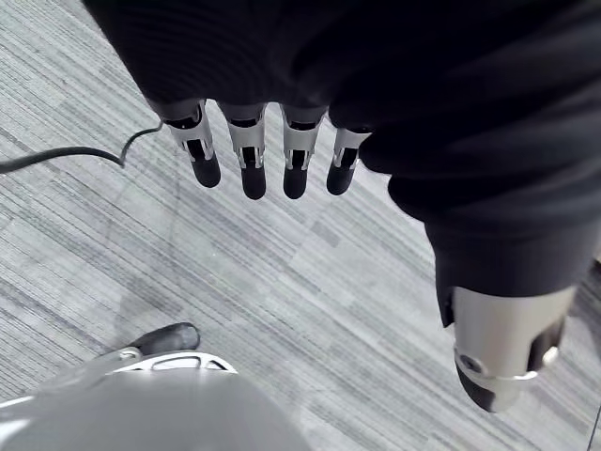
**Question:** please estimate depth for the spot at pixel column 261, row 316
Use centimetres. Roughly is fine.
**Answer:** 55 centimetres.

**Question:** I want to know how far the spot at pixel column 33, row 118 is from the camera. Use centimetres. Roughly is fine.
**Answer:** 49 centimetres.

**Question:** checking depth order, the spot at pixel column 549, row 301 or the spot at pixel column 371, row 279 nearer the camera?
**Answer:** The spot at pixel column 549, row 301.

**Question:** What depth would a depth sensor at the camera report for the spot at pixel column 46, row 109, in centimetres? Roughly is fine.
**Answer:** 50 centimetres.

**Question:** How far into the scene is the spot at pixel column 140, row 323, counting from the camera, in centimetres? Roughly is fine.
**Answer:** 49 centimetres.

